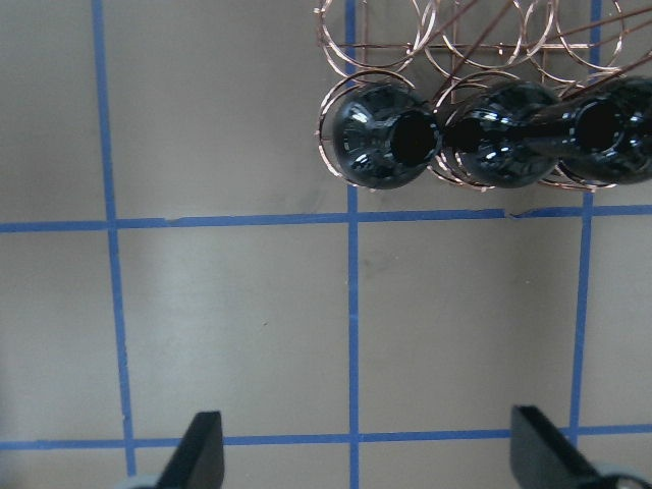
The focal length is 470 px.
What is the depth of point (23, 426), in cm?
50.5
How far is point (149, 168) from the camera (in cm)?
46.6
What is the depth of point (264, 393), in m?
0.499
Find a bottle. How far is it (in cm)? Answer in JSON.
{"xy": [385, 132], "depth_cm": 22.3}
